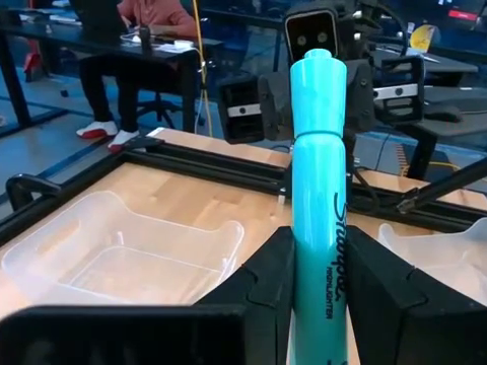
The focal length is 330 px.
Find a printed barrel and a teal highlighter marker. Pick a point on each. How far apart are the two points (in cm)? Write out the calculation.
Printed barrel: pixel (324, 274), depth ≈ 9.1 cm
Teal highlighter marker: pixel (316, 152), depth ≈ 9.7 cm
Gap across the image ≈ 3.4 cm
Depth gap = 9.7 − 9.1 = 0.6 cm
Straight-line distance = √(gap across the image² + depth gap²) = √(3.4² + 0.6²) = 3.5 cm
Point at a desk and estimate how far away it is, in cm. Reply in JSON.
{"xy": [169, 51], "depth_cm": 185.9}
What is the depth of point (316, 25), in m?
0.292
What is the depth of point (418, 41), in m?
1.364
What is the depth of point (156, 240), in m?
0.418
